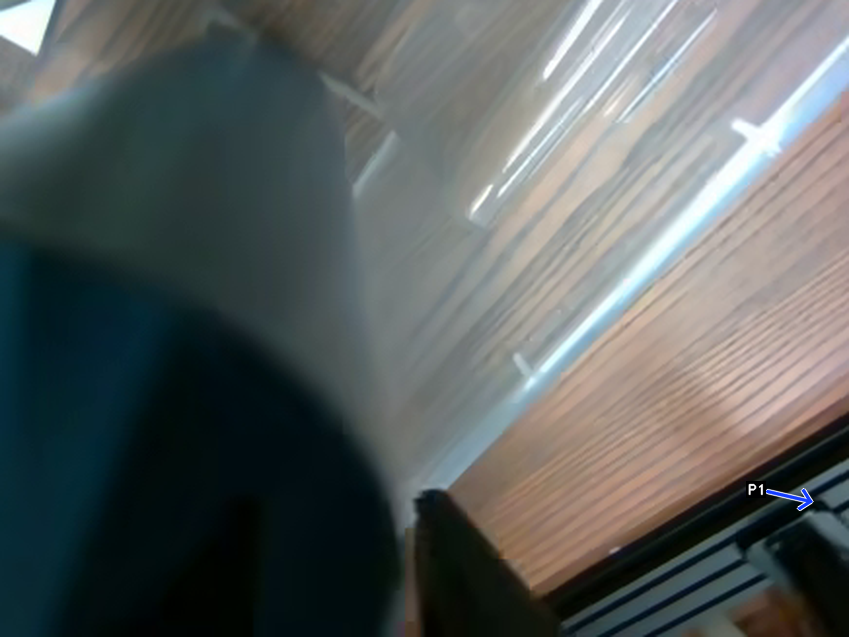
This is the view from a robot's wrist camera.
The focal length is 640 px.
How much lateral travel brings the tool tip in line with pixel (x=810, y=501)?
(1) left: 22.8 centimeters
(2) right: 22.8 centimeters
2
